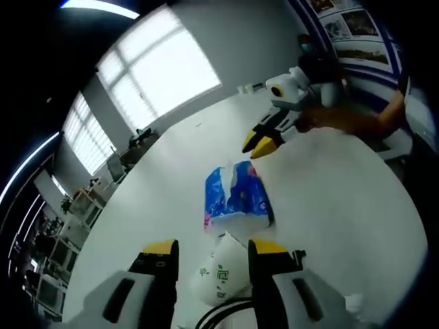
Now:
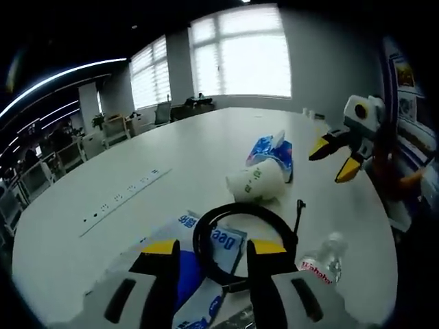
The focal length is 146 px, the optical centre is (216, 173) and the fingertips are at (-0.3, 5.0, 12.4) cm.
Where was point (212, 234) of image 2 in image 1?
out of view
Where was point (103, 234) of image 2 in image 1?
out of view
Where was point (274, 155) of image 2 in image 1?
[233, 211]
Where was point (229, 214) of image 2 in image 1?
[217, 323]
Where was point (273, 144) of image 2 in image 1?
[225, 188]
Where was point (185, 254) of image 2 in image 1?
out of view
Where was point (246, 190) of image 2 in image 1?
[220, 296]
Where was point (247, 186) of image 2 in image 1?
[219, 293]
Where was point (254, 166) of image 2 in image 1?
[215, 258]
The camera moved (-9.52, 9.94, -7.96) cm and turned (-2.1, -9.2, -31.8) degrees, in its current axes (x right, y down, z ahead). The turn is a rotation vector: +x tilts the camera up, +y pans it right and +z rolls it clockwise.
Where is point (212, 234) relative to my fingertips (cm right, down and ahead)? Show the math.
Match in image 1: out of view, so can't triangulate
Depth ~ 17.2 cm
Right of the camera ~ -0.5 cm
Down from the camera ~ 7.6 cm
From the fingertips = (right, down, depth) - fingertips = (-0.5, 7.6, 17.2) - (-0.3, 5.0, 12.4) = (-0.2, 2.6, 4.8) cm
Between the fingers? no
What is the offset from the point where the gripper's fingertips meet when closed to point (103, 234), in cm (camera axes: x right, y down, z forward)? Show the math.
Match in image 1: out of view, so can't triangulate
Depth ~ 19.0 cm
Right of the camera ~ -20.8 cm
Down from the camera ~ 11.1 cm
From the fingertips = (right, down, depth) - fingertips = (-20.8, 11.1, 19.0) - (-0.3, 5.0, 12.4) = (-20.5, 6.1, 6.6) cm
Between the fingers? no
